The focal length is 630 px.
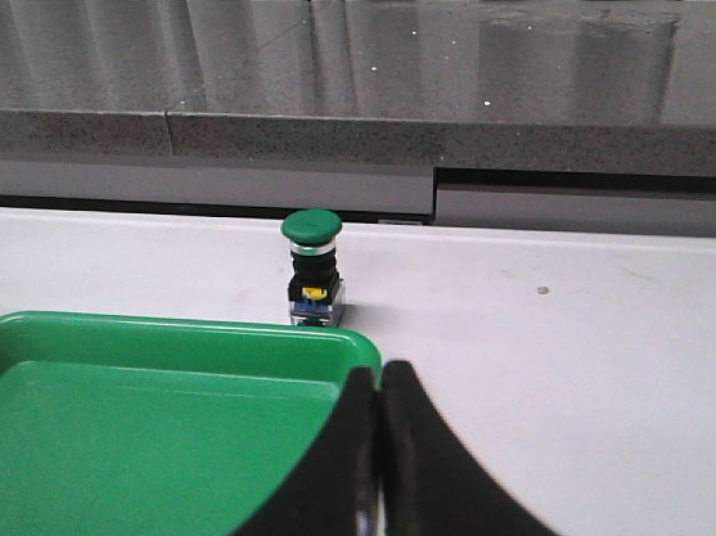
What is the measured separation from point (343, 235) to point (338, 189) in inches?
1.74

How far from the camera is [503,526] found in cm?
6.6

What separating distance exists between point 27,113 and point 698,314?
55.1cm

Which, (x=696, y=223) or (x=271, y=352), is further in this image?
(x=696, y=223)

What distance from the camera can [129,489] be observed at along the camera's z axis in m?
0.321

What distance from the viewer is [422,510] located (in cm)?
7.0

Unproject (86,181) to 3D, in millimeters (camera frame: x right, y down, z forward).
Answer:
(-248, -79, 587)

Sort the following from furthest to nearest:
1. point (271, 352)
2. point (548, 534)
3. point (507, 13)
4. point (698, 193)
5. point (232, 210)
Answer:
point (507, 13) → point (232, 210) → point (698, 193) → point (271, 352) → point (548, 534)

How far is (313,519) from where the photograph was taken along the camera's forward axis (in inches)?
2.73

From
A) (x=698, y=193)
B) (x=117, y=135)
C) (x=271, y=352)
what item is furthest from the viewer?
(x=117, y=135)

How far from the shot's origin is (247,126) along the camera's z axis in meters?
0.520

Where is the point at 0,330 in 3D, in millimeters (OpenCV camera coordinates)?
(-219, 38, 400)

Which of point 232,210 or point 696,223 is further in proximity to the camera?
point 232,210

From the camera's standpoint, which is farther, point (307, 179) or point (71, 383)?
point (307, 179)

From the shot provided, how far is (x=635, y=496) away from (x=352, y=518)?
0.938 ft

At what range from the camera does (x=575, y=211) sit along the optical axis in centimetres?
52.7

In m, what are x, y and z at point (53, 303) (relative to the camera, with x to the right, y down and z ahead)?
(-0.220, 0.026, 0.469)

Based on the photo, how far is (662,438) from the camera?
0.338 m

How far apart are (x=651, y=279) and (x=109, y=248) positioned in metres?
0.430

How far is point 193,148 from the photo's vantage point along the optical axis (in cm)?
53.8

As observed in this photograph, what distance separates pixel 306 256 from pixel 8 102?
0.355m

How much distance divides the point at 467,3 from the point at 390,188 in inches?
22.83

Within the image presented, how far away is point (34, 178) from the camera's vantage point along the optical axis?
593 millimetres
